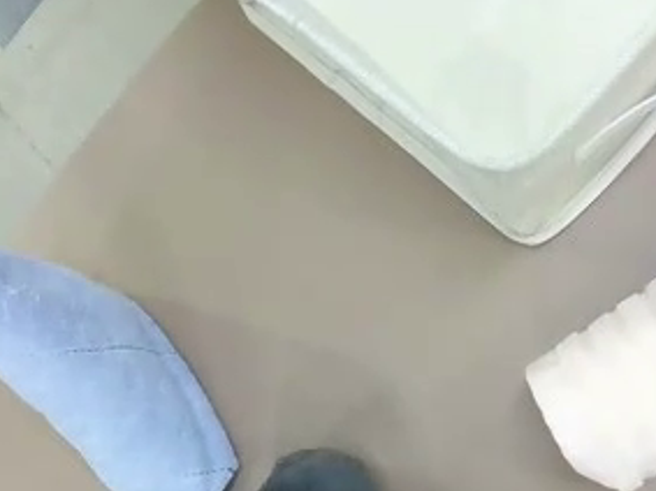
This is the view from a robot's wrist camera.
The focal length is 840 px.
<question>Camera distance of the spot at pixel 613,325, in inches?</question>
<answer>16.0 inches</answer>
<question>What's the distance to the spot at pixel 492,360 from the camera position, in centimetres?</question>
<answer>48.8 centimetres</answer>
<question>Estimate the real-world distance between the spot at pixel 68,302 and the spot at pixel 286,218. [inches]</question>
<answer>6.0 inches</answer>
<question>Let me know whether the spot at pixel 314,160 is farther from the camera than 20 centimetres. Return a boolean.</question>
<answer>true</answer>
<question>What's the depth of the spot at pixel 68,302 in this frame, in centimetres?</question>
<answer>47.7 centimetres</answer>
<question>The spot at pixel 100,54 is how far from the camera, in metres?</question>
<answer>1.713 metres</answer>
